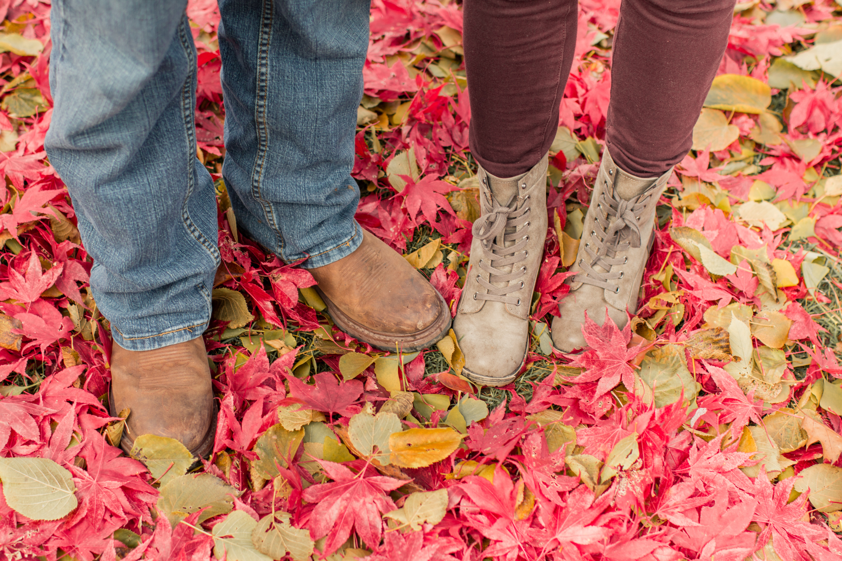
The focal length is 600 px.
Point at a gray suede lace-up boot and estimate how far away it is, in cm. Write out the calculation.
Pixel: (502, 275)
Endpoints: (483, 384), (540, 158)
Span in the image = √((540 - 483)² + (384 - 158)²) = 233 px
Real span ≈ 26.9 cm
Distance = focal length · real span / span in the image = 600 · 26.9 / 233 = 69.3 cm
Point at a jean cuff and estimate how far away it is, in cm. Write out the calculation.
Pixel: (159, 337)
Endpoints: (114, 342), (207, 327)
Span in the image = √((207 - 114)² + (342 - 327)²) = 94 px
Real span ≈ 9.8 cm
Distance = focal length · real span / span in the image = 600 · 9.8 / 94 = 62.6 cm
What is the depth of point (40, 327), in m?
0.650
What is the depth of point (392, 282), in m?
0.699
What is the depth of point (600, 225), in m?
0.698
